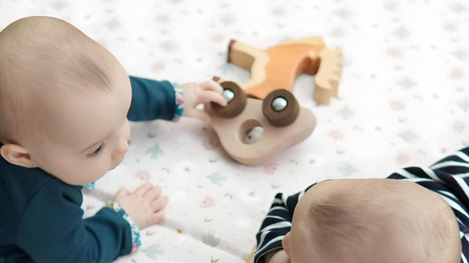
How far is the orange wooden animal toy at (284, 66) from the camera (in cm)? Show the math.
Opposite edges: (227, 62), (343, 62)
Physical size ≈ 22.2 cm
Size in pixels = 343 - 227 = 116 px
Focal length ≈ 640 px
Depth = focal length × physical size / size in pixels = 640 × 22.2 / 116 = 122.5 cm
